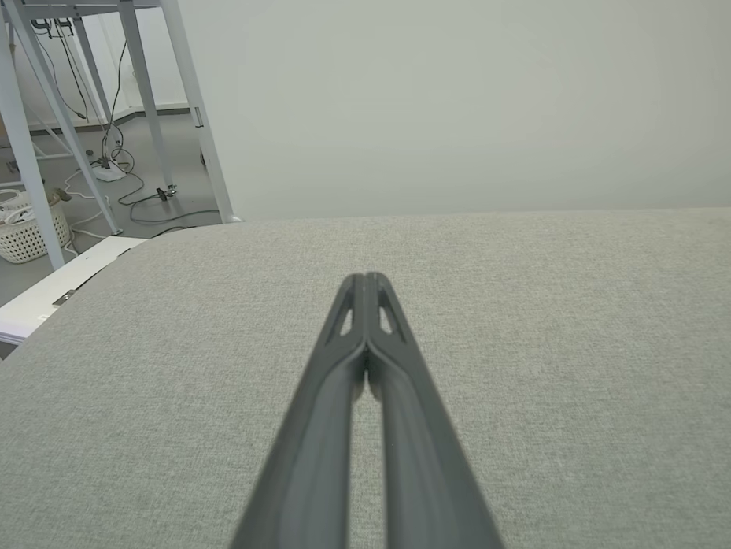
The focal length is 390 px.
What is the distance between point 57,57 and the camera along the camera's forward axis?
207.6cm

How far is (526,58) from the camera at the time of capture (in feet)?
1.80

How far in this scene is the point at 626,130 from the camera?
23.45 inches

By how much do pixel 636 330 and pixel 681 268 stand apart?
110 mm

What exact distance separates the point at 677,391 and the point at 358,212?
569 millimetres

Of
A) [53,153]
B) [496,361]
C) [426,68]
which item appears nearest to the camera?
[496,361]

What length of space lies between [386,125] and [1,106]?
0.88 metres

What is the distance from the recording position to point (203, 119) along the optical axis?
648 millimetres

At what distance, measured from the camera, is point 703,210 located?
0.46 meters

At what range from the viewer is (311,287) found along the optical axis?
0.34 metres

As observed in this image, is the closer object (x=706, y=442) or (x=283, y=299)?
(x=706, y=442)

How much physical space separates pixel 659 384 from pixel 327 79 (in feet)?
1.87

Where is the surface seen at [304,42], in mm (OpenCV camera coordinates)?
(-93, -354, 563)

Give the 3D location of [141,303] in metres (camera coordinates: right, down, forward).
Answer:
(-0.213, 0.028, 0.354)

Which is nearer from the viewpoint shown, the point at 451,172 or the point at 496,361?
the point at 496,361

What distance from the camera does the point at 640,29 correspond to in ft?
1.69

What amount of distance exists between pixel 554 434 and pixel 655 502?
0.05 meters

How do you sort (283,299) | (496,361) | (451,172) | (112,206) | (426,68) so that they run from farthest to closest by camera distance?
1. (112,206)
2. (451,172)
3. (426,68)
4. (283,299)
5. (496,361)

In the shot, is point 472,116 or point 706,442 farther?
point 472,116

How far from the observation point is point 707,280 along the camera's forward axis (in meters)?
0.32

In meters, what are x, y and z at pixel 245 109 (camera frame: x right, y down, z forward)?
(-0.206, -0.282, 0.634)

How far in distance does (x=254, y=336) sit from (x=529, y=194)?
56.2 cm

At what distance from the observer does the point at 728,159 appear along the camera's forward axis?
0.61 meters
